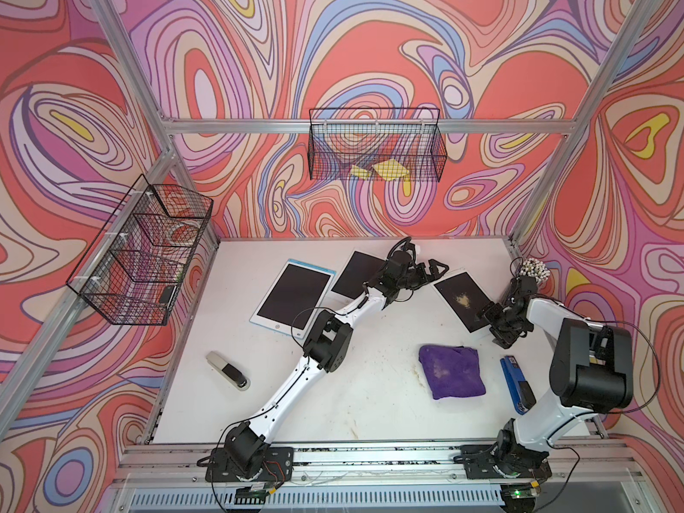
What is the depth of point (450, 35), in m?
0.779
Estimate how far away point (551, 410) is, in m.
0.550
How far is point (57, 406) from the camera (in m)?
0.601
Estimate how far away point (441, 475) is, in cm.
74.2
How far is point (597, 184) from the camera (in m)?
0.849
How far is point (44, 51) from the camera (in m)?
0.576
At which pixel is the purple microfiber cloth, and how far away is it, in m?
(451, 371), 0.849 m
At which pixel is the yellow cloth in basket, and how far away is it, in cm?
(389, 169), 92.6 cm
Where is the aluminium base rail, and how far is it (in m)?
(424, 477), 0.740 m
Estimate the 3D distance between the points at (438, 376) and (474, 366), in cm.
10.8
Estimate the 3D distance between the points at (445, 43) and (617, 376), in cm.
81.2
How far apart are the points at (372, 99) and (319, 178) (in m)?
0.306
